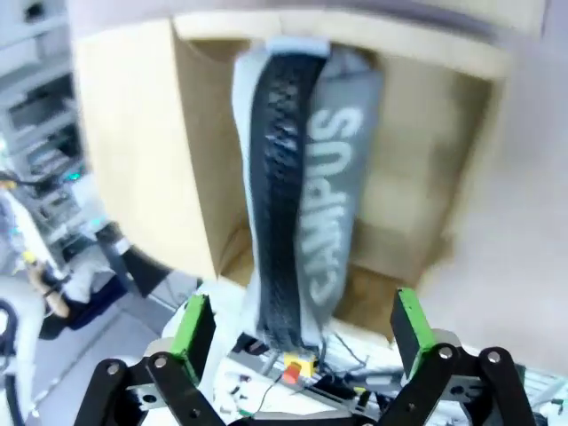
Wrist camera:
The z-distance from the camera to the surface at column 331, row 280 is 24.2 centimeters.
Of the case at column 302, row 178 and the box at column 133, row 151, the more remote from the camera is the box.
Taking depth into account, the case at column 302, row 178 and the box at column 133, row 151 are 17.3 centimeters apart.
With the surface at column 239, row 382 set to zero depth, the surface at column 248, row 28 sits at -68.6 centimeters.
